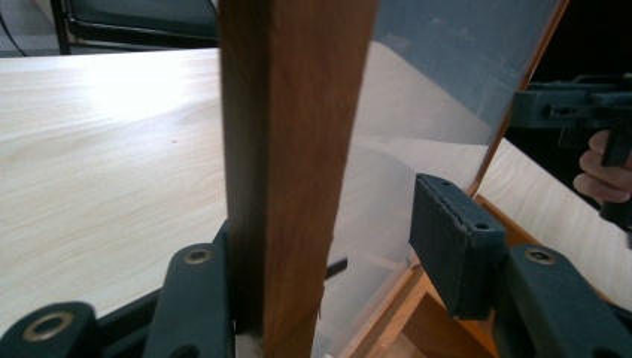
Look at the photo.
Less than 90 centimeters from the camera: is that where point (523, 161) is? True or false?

true

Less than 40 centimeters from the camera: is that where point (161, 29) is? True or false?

false

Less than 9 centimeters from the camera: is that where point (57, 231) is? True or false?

false

